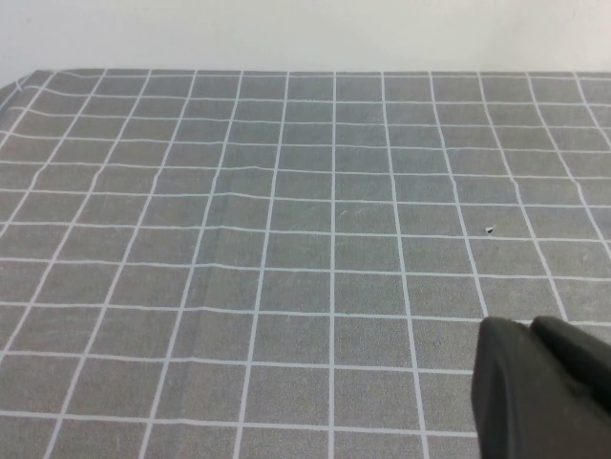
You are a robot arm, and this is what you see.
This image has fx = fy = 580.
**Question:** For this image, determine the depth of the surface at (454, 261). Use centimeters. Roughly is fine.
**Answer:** That's 41 cm.

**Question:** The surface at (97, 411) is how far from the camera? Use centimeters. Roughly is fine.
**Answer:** It's 32 cm away.

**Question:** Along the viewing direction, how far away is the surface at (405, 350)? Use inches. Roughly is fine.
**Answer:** Approximately 14 in.

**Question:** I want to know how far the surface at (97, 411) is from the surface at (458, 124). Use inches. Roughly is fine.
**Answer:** About 16 in, straight-line.

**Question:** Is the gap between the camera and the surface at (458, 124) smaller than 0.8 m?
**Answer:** Yes.

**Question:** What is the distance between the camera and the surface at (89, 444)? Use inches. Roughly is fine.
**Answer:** Maybe 12 in.

